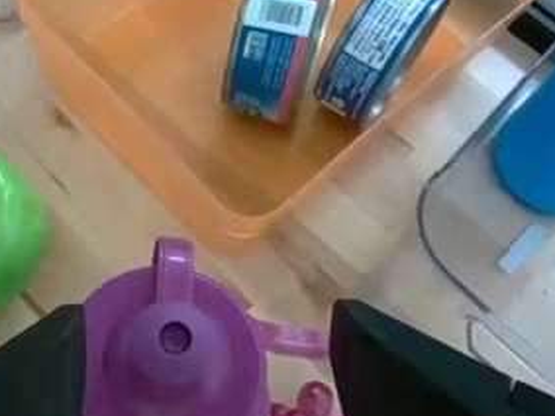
Which is the far one, the surface at (314, 389) or the surface at (48, 10)? Answer in a sentence. Of the surface at (314, 389) and the surface at (48, 10), the camera is farther from the surface at (48, 10).
The surface at (48, 303) — depth? Answer in cm. Answer in a sentence. The surface at (48, 303) lies at roughly 31.3 cm from the camera.
Of the two, the surface at (16, 181) and the surface at (61, 193), which is closest to the camera? Answer in a sentence. The nearer to the camera, of the surface at (16, 181) and the surface at (61, 193), is the surface at (16, 181).
More than 22 cm between the camera and the surface at (161, 208)? (yes/no) Yes.
